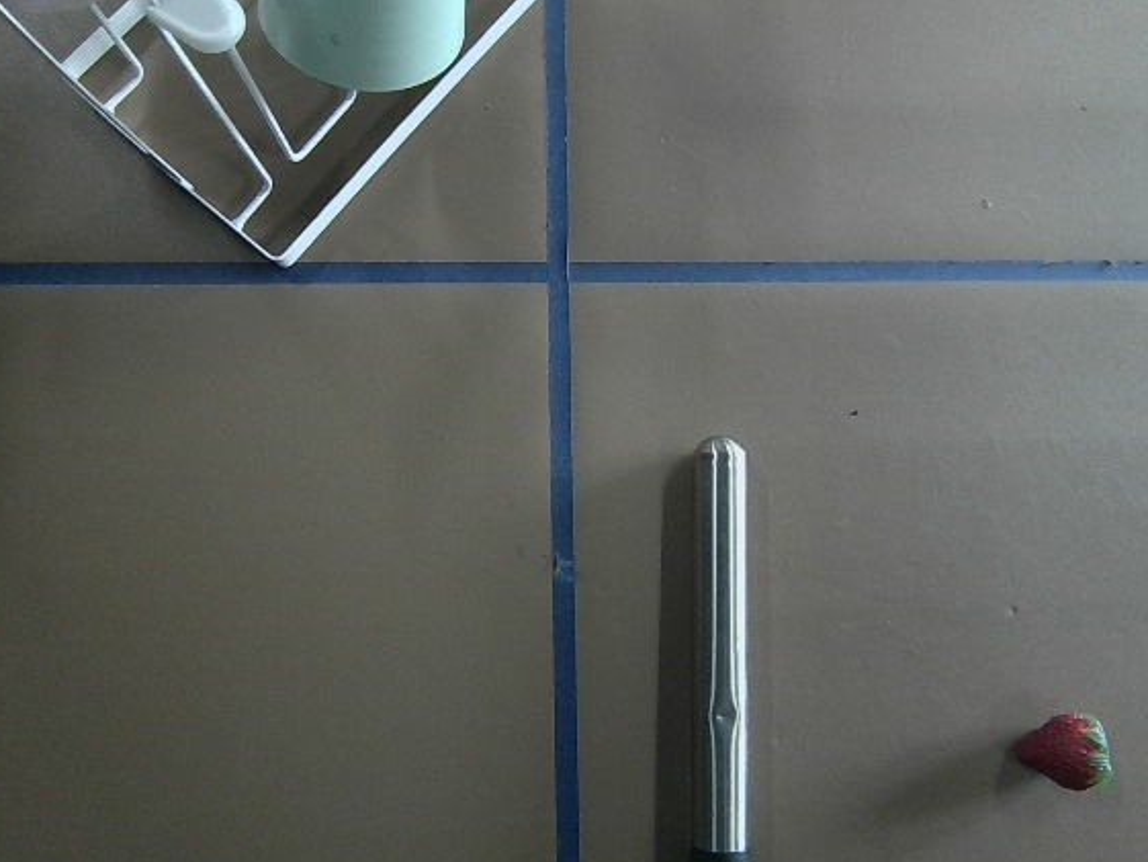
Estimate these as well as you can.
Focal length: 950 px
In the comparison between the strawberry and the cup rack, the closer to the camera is the cup rack.
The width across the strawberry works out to 1.4 in.
